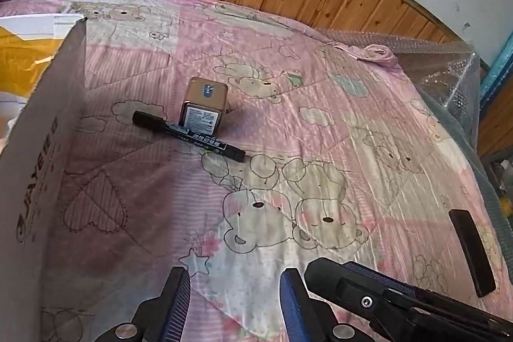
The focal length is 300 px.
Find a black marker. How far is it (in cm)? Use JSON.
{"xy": [142, 119], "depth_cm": 31.2}
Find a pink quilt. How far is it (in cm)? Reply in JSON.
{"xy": [349, 171], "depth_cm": 39.1}
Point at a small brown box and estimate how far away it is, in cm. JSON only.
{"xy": [203, 108], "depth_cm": 30.4}
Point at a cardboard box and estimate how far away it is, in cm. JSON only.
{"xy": [24, 65], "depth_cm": 23.7}
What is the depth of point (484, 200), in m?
0.528
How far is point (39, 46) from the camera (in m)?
0.224
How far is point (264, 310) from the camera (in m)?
0.248
